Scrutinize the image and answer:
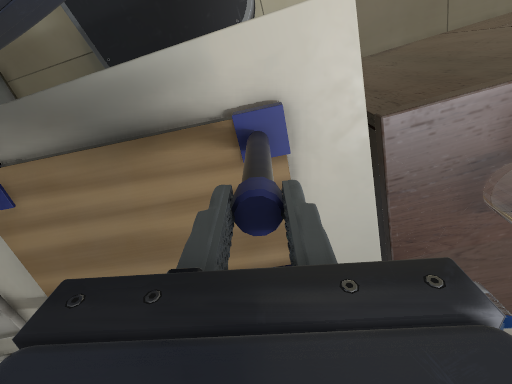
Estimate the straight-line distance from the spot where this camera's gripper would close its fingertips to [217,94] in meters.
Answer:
0.15

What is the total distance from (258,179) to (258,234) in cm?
3.1

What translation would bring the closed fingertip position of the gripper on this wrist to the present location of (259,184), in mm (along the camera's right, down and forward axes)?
(1, -7, -16)

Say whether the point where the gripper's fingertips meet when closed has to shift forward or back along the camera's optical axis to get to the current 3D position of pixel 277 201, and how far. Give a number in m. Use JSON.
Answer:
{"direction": "back", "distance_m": 0.020}

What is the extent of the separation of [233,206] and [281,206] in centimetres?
2.6

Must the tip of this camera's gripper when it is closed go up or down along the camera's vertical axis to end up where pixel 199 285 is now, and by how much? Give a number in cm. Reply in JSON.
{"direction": "down", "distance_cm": 2.2}

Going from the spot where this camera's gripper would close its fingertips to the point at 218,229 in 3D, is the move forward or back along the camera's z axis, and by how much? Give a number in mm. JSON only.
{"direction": "back", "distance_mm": 45}

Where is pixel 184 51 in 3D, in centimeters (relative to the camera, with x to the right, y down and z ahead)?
(-6.7, -13.1, 25.3)

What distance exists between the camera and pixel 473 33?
0.70 m

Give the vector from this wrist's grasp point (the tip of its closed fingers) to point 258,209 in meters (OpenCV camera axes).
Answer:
(0.000, 0.006, -0.020)

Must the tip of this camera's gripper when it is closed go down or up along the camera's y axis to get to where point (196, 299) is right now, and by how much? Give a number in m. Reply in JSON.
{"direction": "down", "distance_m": 0.024}

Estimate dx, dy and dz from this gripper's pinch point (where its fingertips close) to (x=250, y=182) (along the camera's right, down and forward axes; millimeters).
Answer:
(-4, -8, -12)

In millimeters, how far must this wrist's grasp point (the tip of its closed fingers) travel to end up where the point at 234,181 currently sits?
135

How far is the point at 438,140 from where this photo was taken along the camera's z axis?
0.31 metres

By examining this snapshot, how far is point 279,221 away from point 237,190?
0.097 ft

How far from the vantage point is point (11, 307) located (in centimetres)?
41.0

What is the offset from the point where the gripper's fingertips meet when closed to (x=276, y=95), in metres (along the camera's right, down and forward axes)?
(0.019, -0.099, 0.107)

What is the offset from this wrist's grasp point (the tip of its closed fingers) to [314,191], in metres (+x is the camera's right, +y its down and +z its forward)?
(0.068, -0.004, 0.155)

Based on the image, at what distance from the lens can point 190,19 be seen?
0.72m

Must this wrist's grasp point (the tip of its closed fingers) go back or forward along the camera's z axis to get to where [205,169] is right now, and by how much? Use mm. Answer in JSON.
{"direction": "forward", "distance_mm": 126}
